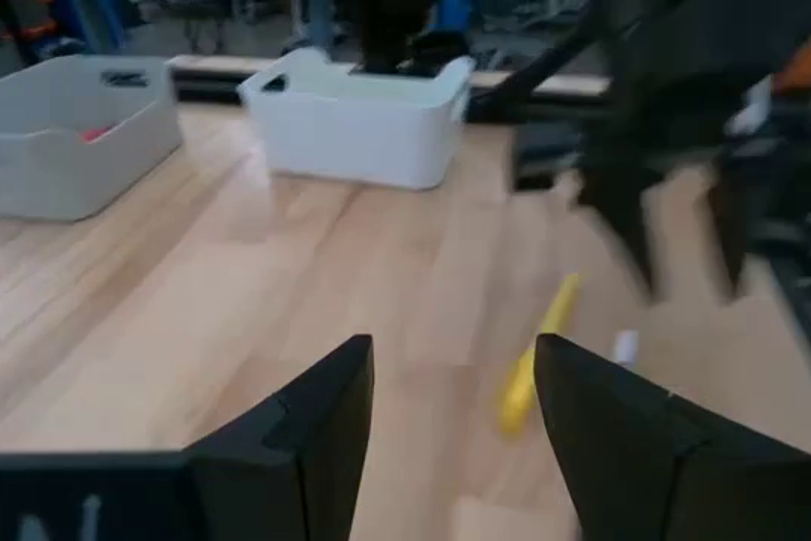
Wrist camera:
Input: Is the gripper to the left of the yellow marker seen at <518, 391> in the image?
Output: yes
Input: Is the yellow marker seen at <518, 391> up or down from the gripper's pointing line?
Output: down
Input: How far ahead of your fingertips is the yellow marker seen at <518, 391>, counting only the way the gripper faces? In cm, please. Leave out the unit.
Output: 13.2
